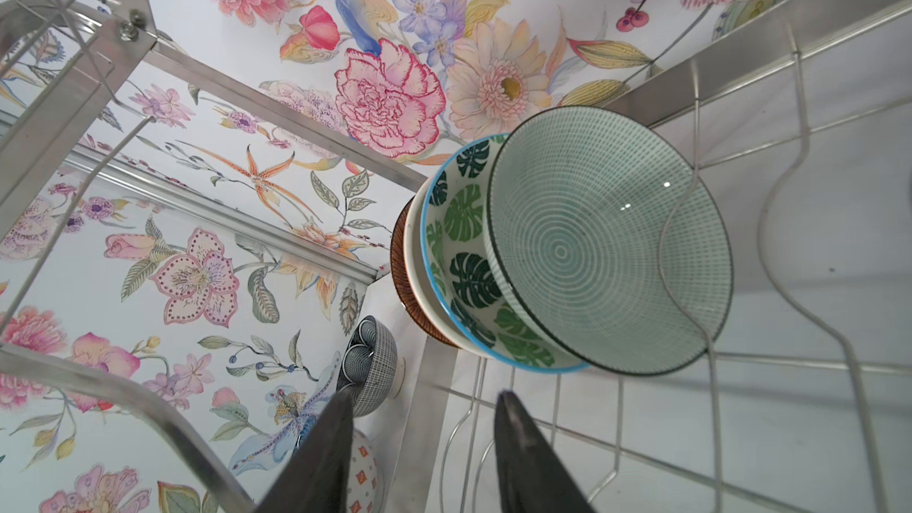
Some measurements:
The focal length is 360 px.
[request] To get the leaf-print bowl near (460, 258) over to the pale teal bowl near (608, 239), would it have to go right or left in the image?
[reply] right
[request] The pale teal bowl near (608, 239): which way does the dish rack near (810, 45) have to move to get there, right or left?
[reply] left
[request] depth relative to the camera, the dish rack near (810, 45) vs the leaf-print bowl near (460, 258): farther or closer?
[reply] closer
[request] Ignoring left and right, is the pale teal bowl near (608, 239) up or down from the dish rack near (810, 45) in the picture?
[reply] down
